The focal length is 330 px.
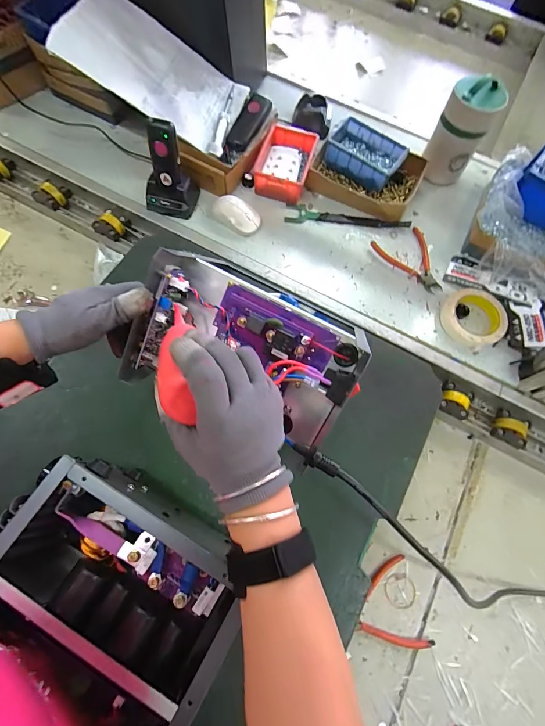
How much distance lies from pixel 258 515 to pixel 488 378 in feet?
1.631

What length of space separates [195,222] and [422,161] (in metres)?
0.478

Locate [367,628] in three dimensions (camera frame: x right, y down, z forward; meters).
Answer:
(0.142, 0.398, 0.479)

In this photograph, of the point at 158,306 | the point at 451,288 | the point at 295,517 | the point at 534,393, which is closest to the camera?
the point at 295,517

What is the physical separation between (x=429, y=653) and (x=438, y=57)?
4.892 feet

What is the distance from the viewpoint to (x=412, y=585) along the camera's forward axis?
0.505 meters

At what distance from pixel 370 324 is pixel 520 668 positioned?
568mm

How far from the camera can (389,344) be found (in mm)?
573

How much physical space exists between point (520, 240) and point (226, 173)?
0.543 metres

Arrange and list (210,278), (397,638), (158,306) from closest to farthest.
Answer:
(158,306)
(210,278)
(397,638)

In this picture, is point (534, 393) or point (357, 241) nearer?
point (534, 393)

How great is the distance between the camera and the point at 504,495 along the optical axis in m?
0.572

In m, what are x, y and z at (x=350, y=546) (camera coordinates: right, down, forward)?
(0.110, 0.258, 0.455)

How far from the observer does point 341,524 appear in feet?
1.555

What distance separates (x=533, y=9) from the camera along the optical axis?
1.093 metres

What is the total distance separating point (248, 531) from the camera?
0.767ft

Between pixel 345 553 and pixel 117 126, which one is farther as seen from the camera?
pixel 117 126

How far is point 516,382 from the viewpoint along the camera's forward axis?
0.553 m

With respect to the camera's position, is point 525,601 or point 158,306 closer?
point 158,306

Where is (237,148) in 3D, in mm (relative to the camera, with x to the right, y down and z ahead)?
(-69, -433, 692)

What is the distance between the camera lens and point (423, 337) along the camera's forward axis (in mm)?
578

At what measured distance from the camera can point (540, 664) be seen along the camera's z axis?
1.565 ft

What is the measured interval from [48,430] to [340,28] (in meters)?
1.390
